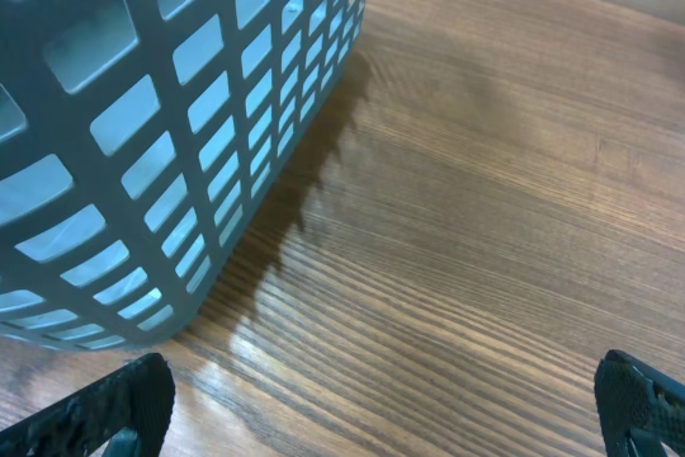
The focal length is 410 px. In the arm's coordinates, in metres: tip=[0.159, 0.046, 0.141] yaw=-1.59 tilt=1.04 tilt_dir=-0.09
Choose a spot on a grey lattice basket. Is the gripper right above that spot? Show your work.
Grey lattice basket: pixel (113, 164)
Going straight down, the gripper lands at: (348, 445)
Gap right in the picture: about -0.081 m
Gap up in the picture: about 0.057 m
Picture right, in the arm's axes = (cos(yaw), sin(yaw)) = (cos(-1.59), sin(-1.59)) = (-0.019, -1.000)
Picture up, in the arm's axes = (-sin(yaw), cos(yaw)) = (1.000, -0.019)
Move = gap right * picture right + gap up * picture up = -0.081 * (-0.019, -1.000) + 0.057 * (1.000, -0.019) = (0.059, 0.080) m
Goal = tip + move = (0.159, 0.046) + (0.059, 0.080) = (0.218, 0.126) m
Distance to move = sqrt(0.059^2 + 0.080^2) = 0.099 m
Lined up (within 0.02 m)? 0.099 >= 0.02, so no
